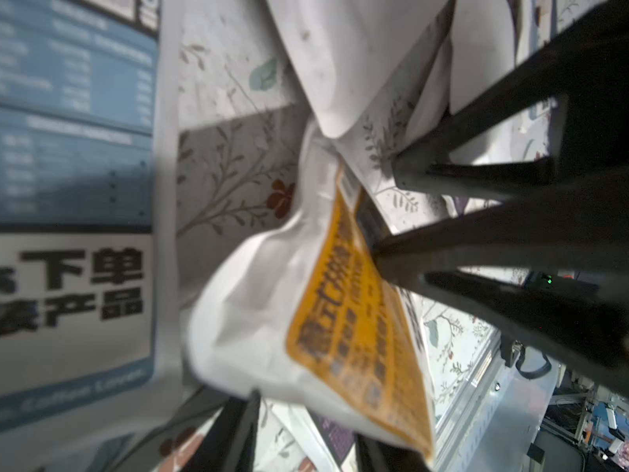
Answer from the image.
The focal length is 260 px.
Determine whether the surface at (275, 115) is located at a distance greater than 40 mm from the camera. Answer yes or no.
Answer: Yes.
Let me know the depth of the surface at (475, 347). Roughly is fine. Reply in plain English.
Answer: Around 258 mm.
Estimate how far from the lens the surface at (242, 218) is. Roughly is fine. Reply in plain English.
Answer: About 87 mm.
What's the camera depth reading for the surface at (228, 45)? Roughly is fine. Reply in plain English.
Answer: The surface at (228, 45) sits about 75 mm away.
Estimate the real-world distance between the surface at (154, 22) and the surface at (475, 347). Roughly is fine. Reply in plain English.
Answer: About 310 mm, straight-line.
How far is it from the surface at (138, 219) over to the surface at (242, 218)? Roughly is fine. Reply in plain English.
Answer: Approximately 30 mm.
For this image, determine the depth of the surface at (138, 219). Roughly is fine. Reply in plain English.
Answer: The surface at (138, 219) sits about 66 mm away.
